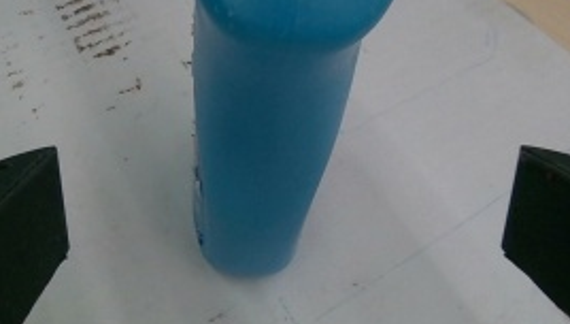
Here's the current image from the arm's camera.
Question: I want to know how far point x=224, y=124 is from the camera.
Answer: The depth of point x=224, y=124 is 11.8 cm.

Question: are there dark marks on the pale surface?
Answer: yes, toward the upper left

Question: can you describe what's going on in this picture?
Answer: a blue plastic-looking bottle sits in the middle of a whitish surface, with its top cut off by the frame. the surface has some dark smudges and faint lines on it. two black gripper jaws show at the left and right edges, open on either side of the bottle.

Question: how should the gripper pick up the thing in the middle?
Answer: close the jaws evenly on both sides of its body and squeeze gently so it doesn't slip or get crushed.

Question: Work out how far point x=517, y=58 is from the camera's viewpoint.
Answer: Point x=517, y=58 is at a depth of 30.7 cm.

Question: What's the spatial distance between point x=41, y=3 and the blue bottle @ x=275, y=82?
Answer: The vector from point x=41, y=3 to the blue bottle @ x=275, y=82 has a length of 26.1 cm.

